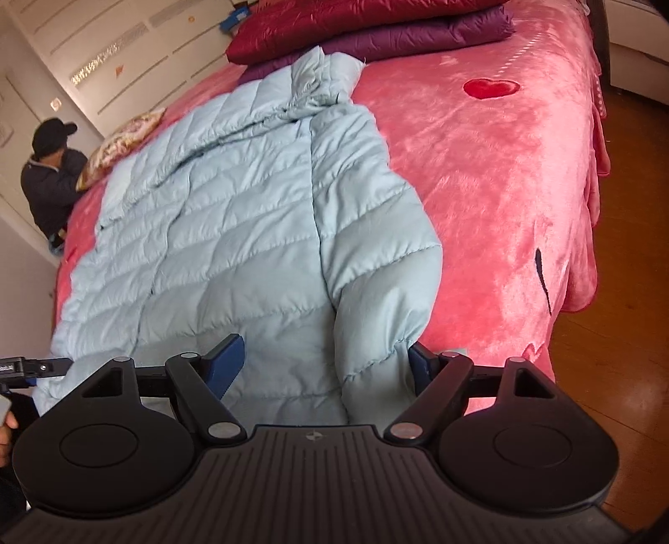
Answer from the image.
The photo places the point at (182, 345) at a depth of 7.0 inches.
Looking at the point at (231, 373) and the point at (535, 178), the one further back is the point at (535, 178).
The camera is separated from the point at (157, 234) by 10.3 inches.
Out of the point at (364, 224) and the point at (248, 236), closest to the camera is the point at (364, 224).
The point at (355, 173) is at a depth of 8.1 inches.
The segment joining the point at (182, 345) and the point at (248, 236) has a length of 3.4 inches.
